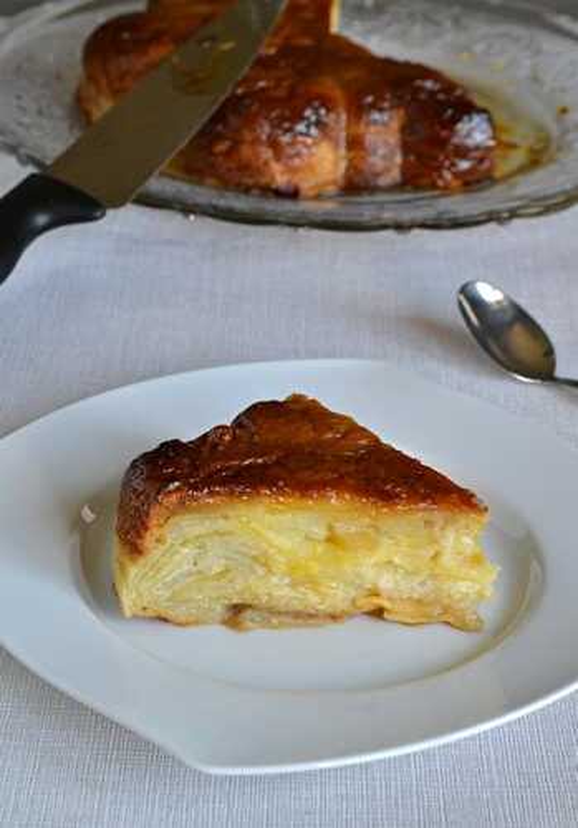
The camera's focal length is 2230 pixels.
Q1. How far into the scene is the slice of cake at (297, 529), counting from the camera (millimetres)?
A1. 675 mm

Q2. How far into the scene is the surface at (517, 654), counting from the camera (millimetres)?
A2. 653 mm

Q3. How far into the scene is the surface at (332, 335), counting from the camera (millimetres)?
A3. 867 mm

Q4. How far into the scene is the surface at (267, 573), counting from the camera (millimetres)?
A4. 679 mm

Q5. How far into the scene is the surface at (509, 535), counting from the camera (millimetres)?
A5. 715 mm

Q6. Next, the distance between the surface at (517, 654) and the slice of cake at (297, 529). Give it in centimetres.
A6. 7.7 cm

